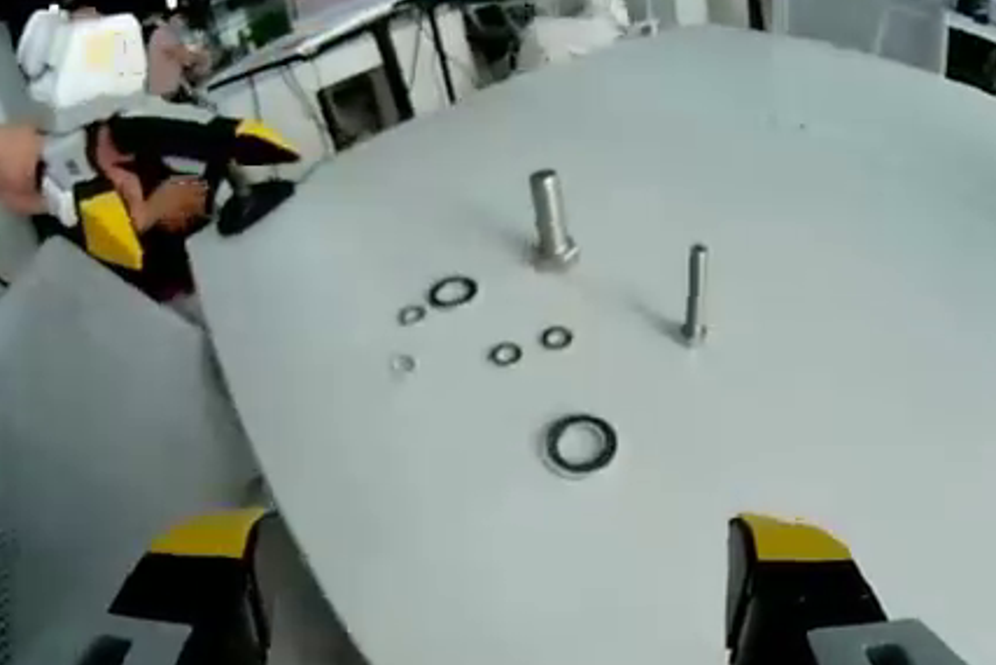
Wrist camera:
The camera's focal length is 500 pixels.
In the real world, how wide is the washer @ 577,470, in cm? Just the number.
3.4
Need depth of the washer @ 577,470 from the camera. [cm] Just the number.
21.2
